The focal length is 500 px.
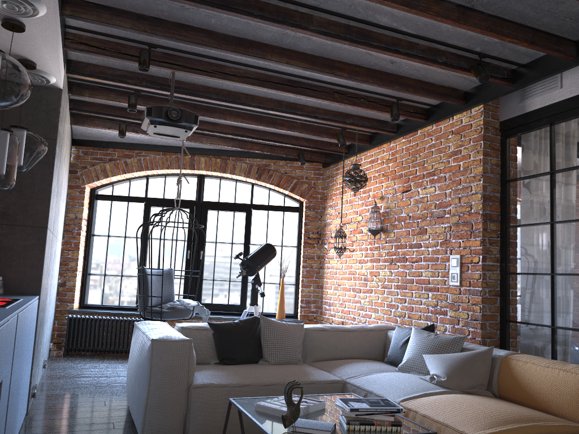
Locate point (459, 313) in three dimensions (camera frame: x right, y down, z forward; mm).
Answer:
(1418, 775, 4171)

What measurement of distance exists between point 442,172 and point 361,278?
1.68 m

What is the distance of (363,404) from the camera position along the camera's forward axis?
231 cm

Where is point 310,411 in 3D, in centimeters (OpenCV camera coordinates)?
(10, 95, 249)

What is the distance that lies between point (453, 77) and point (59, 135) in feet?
10.4

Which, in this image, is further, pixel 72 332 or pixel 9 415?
pixel 72 332

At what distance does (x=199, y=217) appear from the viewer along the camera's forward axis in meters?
6.88

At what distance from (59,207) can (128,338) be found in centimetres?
199

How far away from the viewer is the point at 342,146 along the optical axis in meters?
5.47

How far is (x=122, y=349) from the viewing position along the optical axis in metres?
6.13

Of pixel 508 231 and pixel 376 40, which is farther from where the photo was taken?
pixel 508 231

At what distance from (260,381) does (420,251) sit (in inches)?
84.0

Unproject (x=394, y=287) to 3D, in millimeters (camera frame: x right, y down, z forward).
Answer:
(1061, 685, 5072)

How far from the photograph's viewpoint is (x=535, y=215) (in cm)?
380

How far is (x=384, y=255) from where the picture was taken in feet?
17.3

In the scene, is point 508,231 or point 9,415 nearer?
point 9,415

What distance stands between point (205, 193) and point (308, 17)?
4208 cm

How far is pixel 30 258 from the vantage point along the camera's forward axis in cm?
367

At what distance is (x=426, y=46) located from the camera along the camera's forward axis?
3.50 metres

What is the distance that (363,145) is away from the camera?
19.1ft

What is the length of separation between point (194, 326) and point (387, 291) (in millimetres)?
2142

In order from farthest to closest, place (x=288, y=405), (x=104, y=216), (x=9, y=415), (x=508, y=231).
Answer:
(x=104, y=216)
(x=508, y=231)
(x=9, y=415)
(x=288, y=405)

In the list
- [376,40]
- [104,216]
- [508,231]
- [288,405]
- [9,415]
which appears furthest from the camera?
[104,216]
